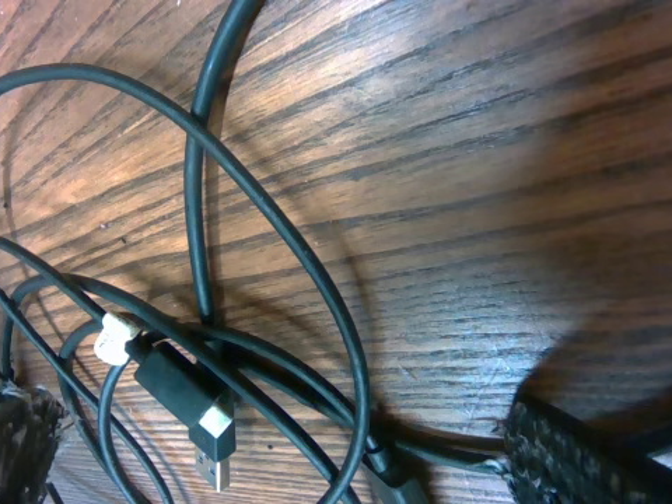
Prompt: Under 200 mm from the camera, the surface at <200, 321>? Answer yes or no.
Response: Yes

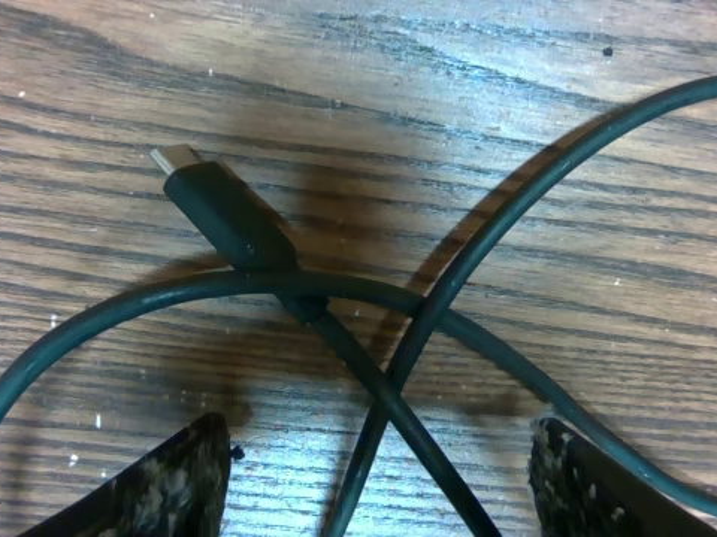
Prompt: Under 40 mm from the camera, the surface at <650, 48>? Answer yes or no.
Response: No

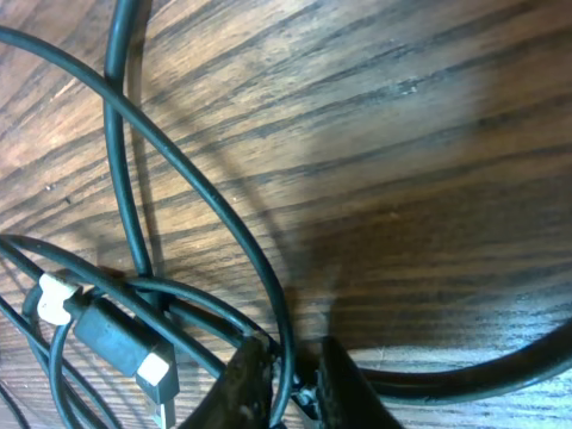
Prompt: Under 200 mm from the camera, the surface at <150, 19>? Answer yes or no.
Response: Yes

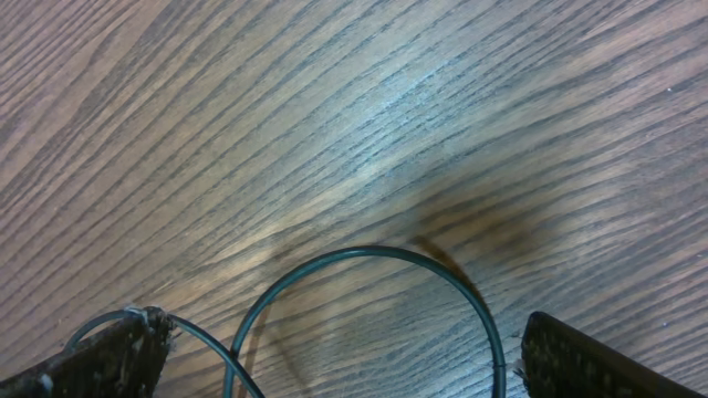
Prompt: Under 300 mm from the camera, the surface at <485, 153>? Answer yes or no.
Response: Yes

